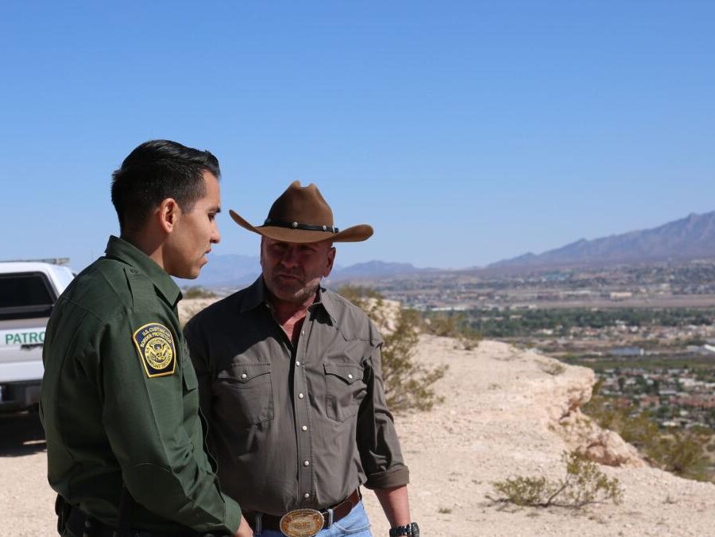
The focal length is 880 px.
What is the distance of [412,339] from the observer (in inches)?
492

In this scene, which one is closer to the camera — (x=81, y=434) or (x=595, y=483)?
(x=81, y=434)

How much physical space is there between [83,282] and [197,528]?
633 millimetres

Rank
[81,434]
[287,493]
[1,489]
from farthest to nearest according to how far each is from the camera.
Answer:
[1,489]
[287,493]
[81,434]

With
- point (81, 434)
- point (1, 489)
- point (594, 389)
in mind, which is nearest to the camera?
point (81, 434)

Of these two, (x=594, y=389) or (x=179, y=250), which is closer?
(x=179, y=250)

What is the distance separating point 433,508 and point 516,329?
69174 mm

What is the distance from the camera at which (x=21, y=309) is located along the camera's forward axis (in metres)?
8.32

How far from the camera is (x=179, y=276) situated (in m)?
2.27

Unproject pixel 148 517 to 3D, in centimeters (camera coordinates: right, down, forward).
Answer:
(-49, 58, 205)

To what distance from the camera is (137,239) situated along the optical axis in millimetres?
2191

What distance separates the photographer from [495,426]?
35.5ft

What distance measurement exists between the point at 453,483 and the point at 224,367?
580 cm

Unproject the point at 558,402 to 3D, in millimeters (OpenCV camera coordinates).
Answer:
(2922, 1956, 12763)

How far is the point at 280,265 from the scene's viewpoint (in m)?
3.14

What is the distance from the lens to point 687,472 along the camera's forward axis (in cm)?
1214

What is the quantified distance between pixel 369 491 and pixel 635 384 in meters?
33.6

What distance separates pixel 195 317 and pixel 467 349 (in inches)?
580

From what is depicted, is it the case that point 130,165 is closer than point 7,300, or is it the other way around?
point 130,165

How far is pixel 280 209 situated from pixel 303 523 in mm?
1116

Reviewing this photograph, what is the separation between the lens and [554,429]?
38.0ft

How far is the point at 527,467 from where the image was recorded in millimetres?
9036

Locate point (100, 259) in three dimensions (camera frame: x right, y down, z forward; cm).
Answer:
(-63, -2, 214)
